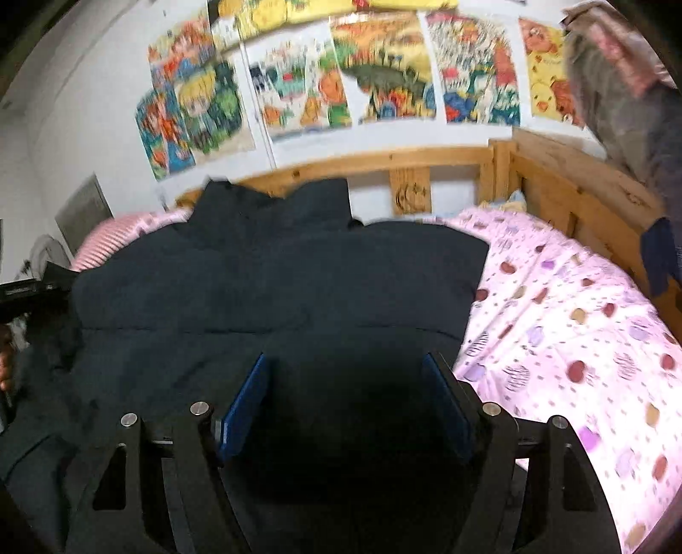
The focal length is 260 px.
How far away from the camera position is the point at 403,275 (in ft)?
0.637

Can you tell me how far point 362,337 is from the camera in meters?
0.155

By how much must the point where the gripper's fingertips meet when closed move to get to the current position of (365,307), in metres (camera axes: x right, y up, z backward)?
(0.013, 0.024, -0.046)

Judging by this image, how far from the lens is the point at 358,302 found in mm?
178

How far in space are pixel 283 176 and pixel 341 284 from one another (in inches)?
26.05

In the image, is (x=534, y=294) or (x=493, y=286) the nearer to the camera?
(x=534, y=294)

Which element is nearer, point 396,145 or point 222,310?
point 222,310

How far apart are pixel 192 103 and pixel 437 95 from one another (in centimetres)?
79.2

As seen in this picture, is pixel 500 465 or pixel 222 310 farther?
pixel 222 310

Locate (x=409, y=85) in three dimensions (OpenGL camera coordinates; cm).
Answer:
(18.3, 57.0, -56.1)

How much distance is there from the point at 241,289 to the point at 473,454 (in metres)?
0.187

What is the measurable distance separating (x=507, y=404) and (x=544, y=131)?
88.1 centimetres

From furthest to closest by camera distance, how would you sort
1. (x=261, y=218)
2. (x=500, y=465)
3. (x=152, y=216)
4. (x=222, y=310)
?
(x=152, y=216)
(x=261, y=218)
(x=222, y=310)
(x=500, y=465)

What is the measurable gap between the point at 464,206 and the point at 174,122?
106.0 cm

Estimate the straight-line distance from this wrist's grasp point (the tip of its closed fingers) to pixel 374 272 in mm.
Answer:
86

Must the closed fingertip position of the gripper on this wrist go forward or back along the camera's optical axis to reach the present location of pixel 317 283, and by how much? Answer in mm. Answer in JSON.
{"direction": "forward", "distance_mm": 64}

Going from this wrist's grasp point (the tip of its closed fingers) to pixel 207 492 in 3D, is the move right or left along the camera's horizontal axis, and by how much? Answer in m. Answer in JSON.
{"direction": "left", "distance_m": 0.032}

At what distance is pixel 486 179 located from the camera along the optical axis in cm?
64.2

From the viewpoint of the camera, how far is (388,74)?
549 millimetres

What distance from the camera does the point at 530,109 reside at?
51.2 cm

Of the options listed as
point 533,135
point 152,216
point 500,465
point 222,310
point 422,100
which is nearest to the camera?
point 500,465

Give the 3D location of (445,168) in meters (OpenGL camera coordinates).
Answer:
(0.297, 0.355, -0.682)

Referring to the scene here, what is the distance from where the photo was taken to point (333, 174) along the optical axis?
71.5cm

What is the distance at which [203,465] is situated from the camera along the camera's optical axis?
4.9 centimetres

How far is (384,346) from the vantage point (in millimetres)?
149

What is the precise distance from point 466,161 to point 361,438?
0.748 meters

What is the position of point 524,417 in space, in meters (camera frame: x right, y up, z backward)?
(0.115, -0.082, -0.125)
